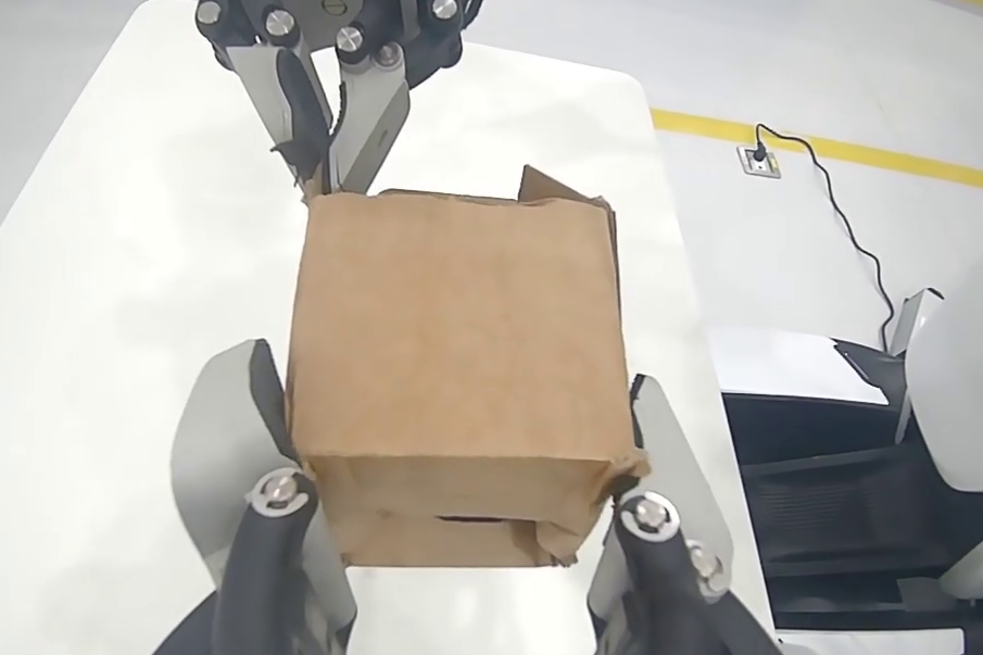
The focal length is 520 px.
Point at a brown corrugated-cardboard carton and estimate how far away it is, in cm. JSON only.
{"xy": [460, 417], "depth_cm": 9.7}
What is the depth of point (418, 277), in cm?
11.6
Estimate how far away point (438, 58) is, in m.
0.173
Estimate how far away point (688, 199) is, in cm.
146.9
